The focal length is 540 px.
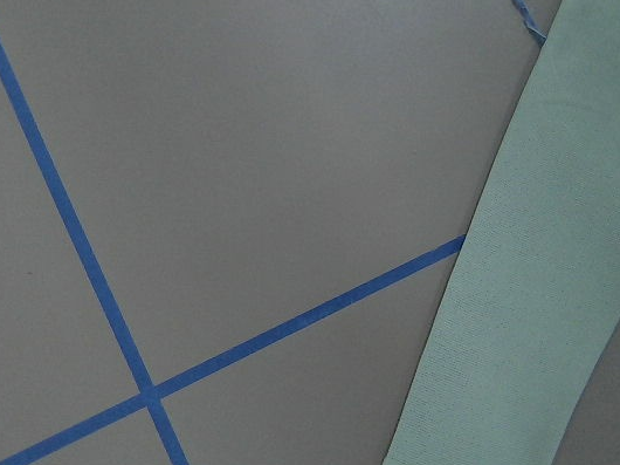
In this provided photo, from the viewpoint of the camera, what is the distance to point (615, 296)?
17.22 inches

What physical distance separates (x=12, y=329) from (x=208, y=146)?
18.8cm

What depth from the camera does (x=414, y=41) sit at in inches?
17.58

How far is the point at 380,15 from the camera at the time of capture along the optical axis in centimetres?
44.5

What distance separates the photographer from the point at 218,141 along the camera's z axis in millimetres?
412

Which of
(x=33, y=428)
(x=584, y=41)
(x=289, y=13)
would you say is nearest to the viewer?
(x=33, y=428)

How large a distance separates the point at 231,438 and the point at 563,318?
271 millimetres

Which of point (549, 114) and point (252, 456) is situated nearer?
point (252, 456)

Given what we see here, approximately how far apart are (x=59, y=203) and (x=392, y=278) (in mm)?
251

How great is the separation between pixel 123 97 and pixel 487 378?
347mm

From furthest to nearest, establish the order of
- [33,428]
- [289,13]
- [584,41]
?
1. [584,41]
2. [289,13]
3. [33,428]

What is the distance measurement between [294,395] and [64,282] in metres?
0.182

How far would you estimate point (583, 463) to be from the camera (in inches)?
16.51

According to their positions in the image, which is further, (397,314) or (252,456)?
(397,314)

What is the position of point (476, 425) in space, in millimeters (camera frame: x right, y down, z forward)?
(125, 145, 409)

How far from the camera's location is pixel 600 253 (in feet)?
1.445

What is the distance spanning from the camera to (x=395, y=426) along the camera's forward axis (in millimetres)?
403

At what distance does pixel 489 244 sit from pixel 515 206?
3.8cm

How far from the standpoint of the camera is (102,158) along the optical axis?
0.398 m

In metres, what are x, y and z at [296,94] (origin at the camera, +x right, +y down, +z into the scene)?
(-0.011, -0.108, 0.426)

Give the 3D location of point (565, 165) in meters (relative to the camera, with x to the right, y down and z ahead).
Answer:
(0.210, -0.055, 0.449)

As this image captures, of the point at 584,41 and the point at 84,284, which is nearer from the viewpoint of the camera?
the point at 84,284

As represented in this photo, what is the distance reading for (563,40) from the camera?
462mm
